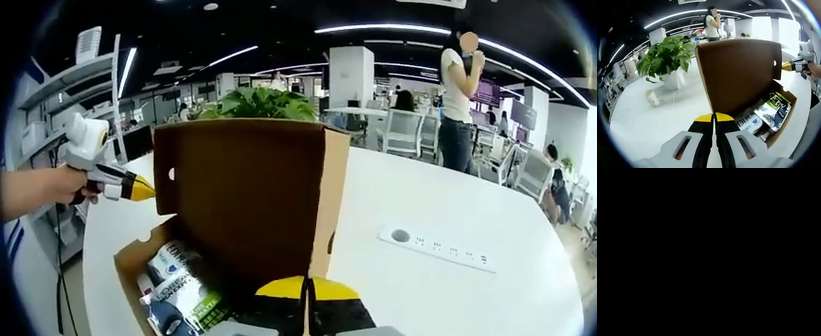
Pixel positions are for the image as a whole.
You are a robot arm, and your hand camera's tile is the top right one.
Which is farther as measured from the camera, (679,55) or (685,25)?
(685,25)

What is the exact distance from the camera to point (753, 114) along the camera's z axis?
175 mm

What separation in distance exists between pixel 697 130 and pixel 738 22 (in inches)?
273.94

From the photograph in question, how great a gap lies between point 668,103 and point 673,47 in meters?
0.277

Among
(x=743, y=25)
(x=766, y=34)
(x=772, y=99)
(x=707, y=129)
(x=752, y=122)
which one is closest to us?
(x=707, y=129)

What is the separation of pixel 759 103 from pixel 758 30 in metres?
5.691

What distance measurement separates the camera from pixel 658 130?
8.09 inches

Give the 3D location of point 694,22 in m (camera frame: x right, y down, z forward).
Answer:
(-1.467, -4.890, 4.655)

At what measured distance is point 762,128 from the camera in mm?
133

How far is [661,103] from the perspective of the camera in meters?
0.336

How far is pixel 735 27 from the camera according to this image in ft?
16.098

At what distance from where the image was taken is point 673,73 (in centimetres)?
34.8

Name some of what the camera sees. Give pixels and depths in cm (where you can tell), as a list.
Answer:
- blue heart [755, 121]: 15.8 cm
- brown cardboard shoe box [787, 119]
- white pot [672, 80]: 37.4 cm

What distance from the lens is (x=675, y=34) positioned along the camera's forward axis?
4.943m

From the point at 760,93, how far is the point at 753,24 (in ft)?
19.639

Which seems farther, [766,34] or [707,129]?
[766,34]

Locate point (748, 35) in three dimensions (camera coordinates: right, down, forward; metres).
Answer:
(2.261, -2.850, 3.597)

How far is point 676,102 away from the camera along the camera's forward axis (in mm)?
335
